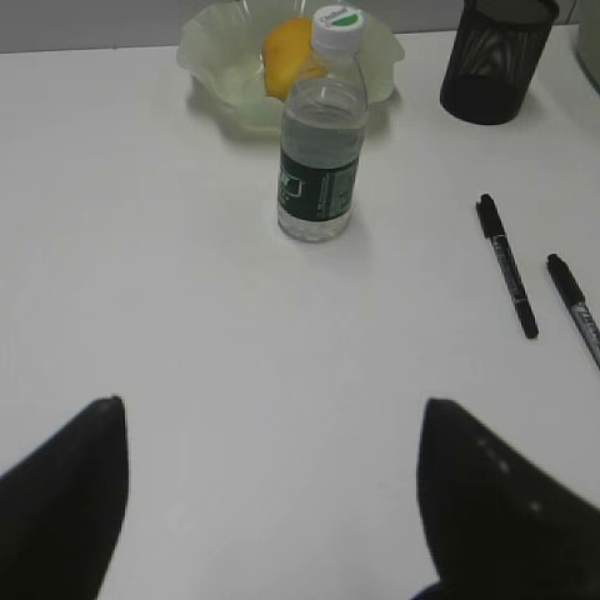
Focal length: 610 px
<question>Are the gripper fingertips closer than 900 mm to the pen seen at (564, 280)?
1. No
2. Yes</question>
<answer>2</answer>
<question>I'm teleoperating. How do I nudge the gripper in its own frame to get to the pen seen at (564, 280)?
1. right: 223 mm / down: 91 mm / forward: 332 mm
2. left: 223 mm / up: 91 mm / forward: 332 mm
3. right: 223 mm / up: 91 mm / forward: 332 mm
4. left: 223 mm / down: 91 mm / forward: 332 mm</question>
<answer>1</answer>
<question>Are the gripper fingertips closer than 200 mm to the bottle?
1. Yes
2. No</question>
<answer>2</answer>
